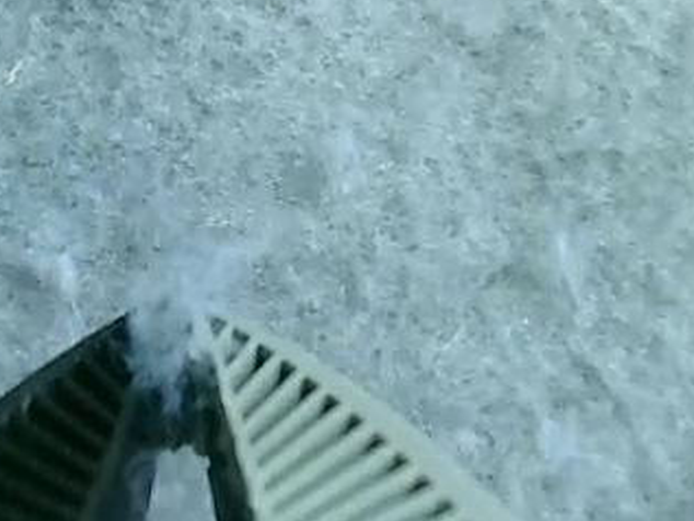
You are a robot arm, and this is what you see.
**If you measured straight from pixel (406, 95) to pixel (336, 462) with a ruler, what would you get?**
approx. 3.4 in

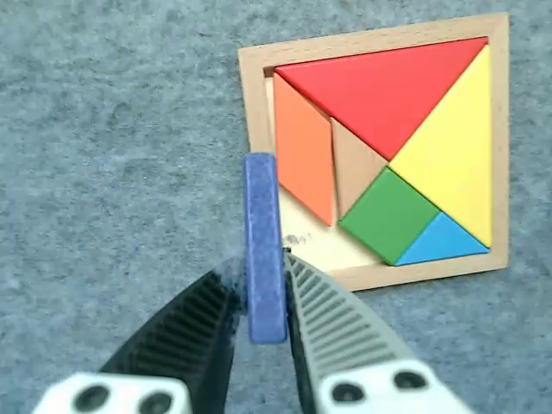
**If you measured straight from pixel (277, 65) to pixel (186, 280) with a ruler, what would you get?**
approx. 4.4 in

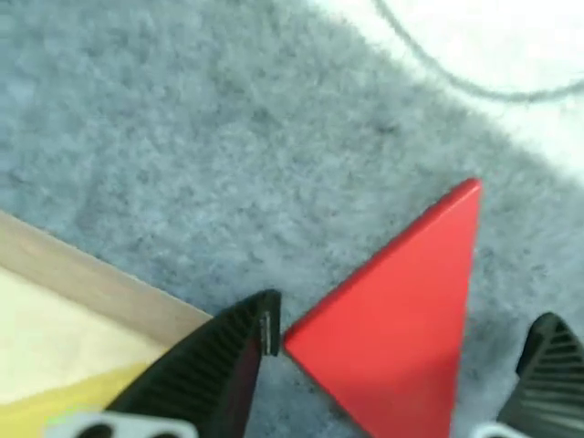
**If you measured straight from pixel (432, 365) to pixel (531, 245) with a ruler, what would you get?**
approx. 1.7 in

